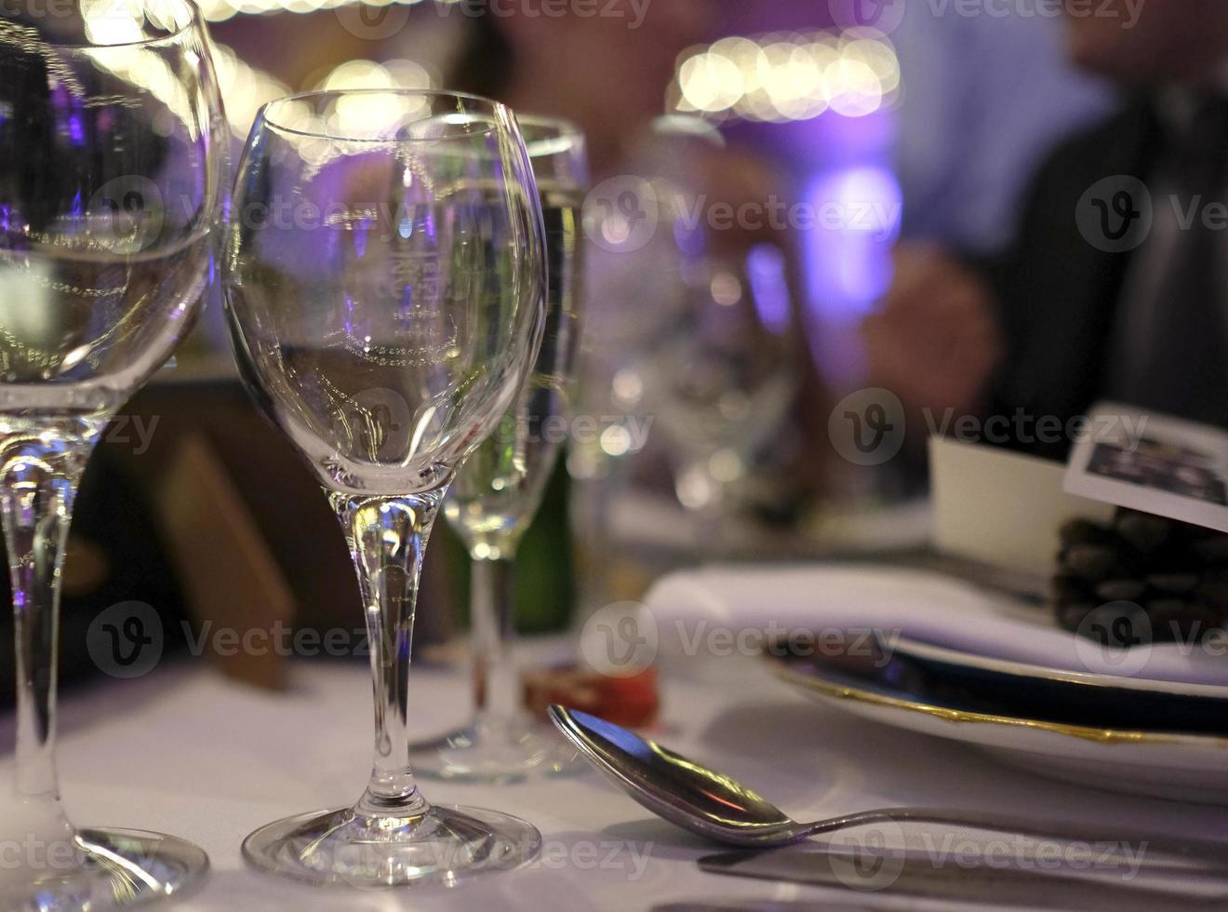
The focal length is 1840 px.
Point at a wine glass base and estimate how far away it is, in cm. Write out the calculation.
Location: (393, 847)
Edge pixels: (244, 850), (540, 842)
Size in the image = √((540 − 244)² + (850 − 842)²) = 296 px
Real size ≈ 6.5 cm
Distance from the camera = focal length × real size / size in the image = 1840 × 6.5 / 296 = 40.4 cm
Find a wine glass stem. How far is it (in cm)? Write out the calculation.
Location: (391, 631)
Edge pixels: (388, 498), (393, 815)
Size in the image = √((393 − 388)² + (815 − 498)²) = 317 px
Real size ≈ 7.1 cm
Distance from the camera = focal length × real size / size in the image = 1840 × 7.1 / 317 = 41.2 cm
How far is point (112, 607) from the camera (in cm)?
53.7
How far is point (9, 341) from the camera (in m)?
0.380
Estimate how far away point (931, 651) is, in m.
0.453
